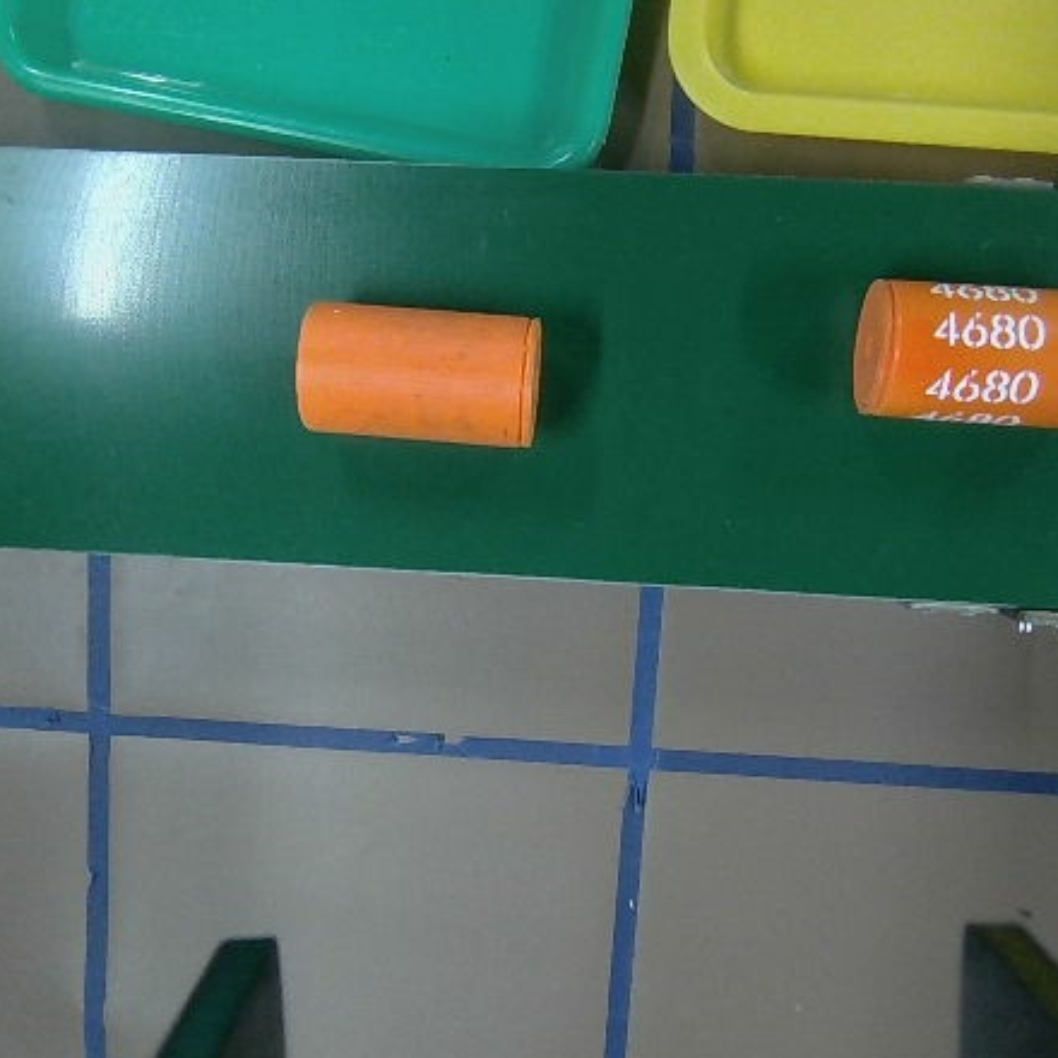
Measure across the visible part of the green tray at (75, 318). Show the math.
Actual span ≈ 14.6 cm
Opposite edges: (494, 574), (516, 170)
Span in the image = √((516 − 494)² + (574 − 170)²) = 405 px
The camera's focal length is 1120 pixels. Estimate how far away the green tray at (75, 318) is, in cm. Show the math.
Distance = focal length × actual span ÷ span in the image = 1120 × 14.6 ÷ 405 = 40.4 cm
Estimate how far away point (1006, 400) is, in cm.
36.8
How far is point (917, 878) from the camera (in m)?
0.50
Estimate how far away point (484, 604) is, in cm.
49.2
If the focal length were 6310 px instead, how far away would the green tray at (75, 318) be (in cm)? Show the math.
Distance = focal length × actual span ÷ span in the image = 6310 × 14.6 ÷ 405 = 227.5 cm
